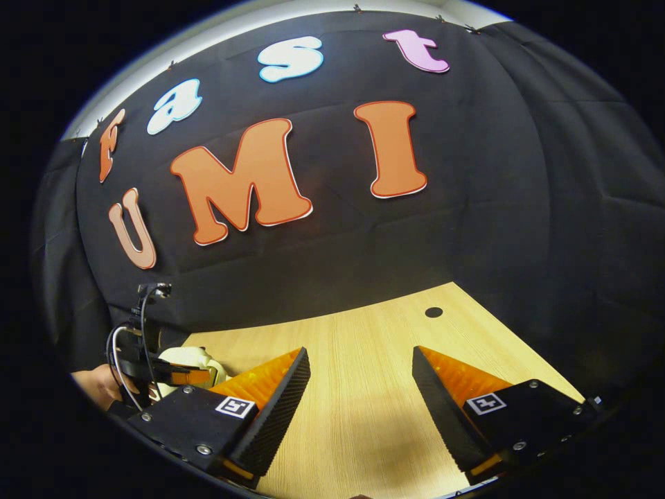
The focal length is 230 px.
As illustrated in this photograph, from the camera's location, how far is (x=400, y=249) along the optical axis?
62.2 cm

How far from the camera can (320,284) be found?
657 mm

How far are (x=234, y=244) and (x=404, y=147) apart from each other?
54.2cm

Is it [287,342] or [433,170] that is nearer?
[433,170]

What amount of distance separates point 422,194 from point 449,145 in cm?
19.3

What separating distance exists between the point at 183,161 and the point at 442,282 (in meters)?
0.918

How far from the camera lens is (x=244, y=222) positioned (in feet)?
1.801

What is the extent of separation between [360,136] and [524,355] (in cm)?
72.1

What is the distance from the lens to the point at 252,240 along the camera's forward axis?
0.577m

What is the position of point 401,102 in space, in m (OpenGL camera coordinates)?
(0.171, 0.455, -0.454)

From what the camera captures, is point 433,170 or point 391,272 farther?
point 391,272

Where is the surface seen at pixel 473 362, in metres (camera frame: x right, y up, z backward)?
(0.307, -0.288, -0.360)

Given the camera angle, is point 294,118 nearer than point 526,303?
Yes

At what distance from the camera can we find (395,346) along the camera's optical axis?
504 mm

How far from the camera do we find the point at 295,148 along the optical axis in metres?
0.492

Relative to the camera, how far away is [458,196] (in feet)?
1.840

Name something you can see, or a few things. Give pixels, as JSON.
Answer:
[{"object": "suitcase", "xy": [187, 359]}]

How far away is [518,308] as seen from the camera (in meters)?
0.643
